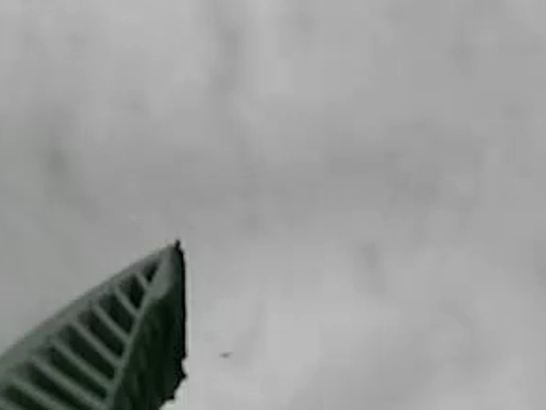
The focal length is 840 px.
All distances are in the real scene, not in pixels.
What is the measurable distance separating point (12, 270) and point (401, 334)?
0.074 metres

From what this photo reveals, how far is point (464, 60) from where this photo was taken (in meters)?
0.154

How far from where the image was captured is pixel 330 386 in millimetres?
162

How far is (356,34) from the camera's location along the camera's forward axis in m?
0.155

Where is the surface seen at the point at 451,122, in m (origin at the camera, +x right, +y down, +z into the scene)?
(0.033, -0.015, 0.156)

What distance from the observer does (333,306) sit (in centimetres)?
16.0

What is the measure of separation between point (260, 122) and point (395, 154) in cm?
2.6

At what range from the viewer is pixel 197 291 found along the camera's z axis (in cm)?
16.1

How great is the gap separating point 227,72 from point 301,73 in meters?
0.014

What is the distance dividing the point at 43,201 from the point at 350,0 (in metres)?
0.069

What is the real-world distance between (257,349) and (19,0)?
80 millimetres

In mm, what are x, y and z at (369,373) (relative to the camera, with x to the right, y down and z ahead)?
(18, 31, 161)

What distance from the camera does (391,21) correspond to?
0.506 feet

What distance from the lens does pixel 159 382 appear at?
0.105 m

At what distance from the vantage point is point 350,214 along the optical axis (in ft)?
0.519

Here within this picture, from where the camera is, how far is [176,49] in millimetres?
156

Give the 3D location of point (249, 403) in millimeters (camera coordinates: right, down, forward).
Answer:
(-4, 37, 162)

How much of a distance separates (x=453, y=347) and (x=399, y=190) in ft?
0.099
